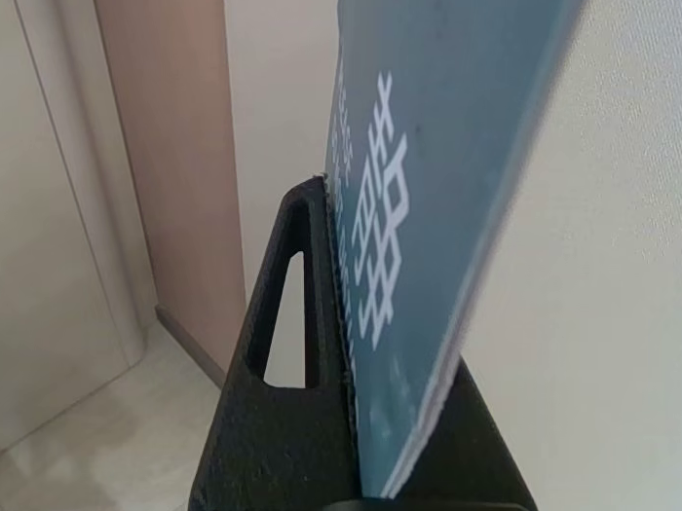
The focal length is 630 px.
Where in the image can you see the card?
(424, 127)

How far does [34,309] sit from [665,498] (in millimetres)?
813

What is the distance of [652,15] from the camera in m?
0.28

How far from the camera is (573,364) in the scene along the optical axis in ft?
1.36

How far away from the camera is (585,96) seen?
31.4 cm

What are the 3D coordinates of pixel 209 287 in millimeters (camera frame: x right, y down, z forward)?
(-203, 49, 948)

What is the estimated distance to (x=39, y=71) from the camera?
71.6 cm

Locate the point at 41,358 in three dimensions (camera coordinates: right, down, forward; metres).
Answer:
(-0.477, 0.165, 0.951)

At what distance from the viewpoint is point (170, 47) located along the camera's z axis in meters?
0.66

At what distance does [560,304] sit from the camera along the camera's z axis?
396mm

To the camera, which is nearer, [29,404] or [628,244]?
[628,244]

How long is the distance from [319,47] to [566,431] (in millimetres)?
319

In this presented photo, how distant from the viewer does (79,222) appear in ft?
2.88

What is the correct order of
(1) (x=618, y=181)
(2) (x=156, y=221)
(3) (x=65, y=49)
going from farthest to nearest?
(2) (x=156, y=221), (3) (x=65, y=49), (1) (x=618, y=181)

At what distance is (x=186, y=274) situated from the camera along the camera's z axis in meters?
0.98

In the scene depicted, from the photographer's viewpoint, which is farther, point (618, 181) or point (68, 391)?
point (68, 391)

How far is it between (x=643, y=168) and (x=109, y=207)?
78.6 centimetres

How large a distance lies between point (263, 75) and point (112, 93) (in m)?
0.41
